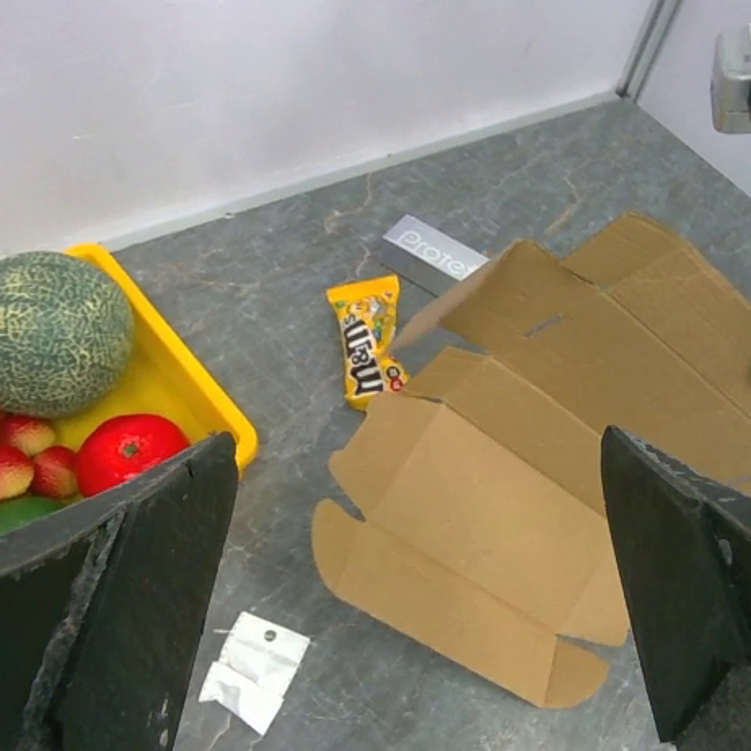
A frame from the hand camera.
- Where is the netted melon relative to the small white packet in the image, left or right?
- Left.
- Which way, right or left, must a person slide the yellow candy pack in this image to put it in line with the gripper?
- Right.
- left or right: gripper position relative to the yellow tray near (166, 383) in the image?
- Right.
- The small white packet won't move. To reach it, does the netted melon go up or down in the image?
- Down.
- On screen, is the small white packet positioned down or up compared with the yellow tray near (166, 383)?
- Down.
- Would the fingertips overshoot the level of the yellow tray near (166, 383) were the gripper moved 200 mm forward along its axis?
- Nope.
